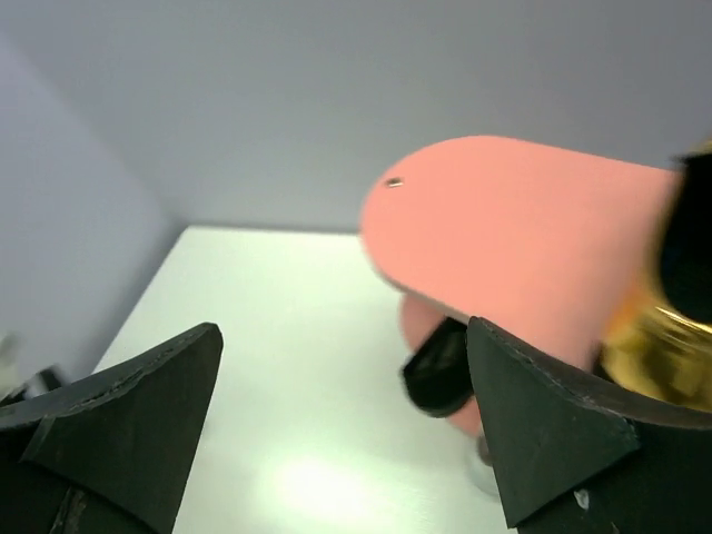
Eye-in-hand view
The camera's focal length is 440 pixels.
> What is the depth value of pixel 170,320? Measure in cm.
Around 87.0 centimetres.
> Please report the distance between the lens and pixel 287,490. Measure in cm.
Maybe 61.6 centimetres.
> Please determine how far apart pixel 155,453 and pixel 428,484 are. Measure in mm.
approx 547 millimetres
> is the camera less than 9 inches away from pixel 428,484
no
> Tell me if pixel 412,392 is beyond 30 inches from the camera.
no
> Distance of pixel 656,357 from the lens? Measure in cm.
Roughly 18.4 centimetres.
